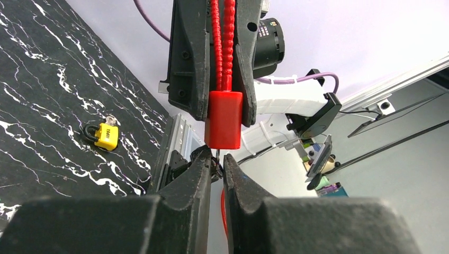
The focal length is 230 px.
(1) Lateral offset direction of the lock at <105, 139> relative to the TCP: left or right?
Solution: left
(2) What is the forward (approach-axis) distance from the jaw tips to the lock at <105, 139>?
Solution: approximately 18.4 centimetres
